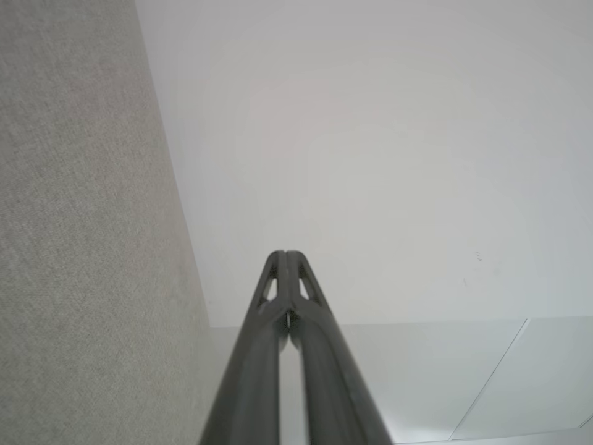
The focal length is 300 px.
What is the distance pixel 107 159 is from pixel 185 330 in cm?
26.6

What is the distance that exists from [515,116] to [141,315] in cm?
53.2

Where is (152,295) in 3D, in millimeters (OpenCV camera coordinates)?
(-148, 75, 310)

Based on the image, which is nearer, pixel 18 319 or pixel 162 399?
pixel 18 319

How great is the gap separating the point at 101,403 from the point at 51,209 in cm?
15.4

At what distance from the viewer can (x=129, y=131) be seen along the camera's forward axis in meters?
0.276

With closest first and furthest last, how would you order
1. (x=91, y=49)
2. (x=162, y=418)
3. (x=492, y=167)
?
(x=91, y=49) < (x=162, y=418) < (x=492, y=167)

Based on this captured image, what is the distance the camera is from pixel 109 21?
0.805ft

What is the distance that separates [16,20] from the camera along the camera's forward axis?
153mm

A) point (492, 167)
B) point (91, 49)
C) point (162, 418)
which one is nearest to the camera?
point (91, 49)

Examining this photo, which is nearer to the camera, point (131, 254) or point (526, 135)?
point (131, 254)

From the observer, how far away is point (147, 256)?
0.303 metres

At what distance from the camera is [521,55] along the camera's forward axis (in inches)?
15.45

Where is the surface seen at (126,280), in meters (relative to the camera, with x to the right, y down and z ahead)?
(-0.148, 0.051, 0.261)

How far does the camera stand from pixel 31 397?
165 mm

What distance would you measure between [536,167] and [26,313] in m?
0.620

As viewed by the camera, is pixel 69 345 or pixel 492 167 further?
pixel 492 167

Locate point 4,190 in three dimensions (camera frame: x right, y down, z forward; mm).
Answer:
(-151, -16, 148)

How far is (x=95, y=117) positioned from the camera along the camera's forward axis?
22.4 centimetres

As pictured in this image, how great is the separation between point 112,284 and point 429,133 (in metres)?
0.443

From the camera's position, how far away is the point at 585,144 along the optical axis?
45.5 centimetres

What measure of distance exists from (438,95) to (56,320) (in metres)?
0.481

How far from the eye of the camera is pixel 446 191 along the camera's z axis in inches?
19.75
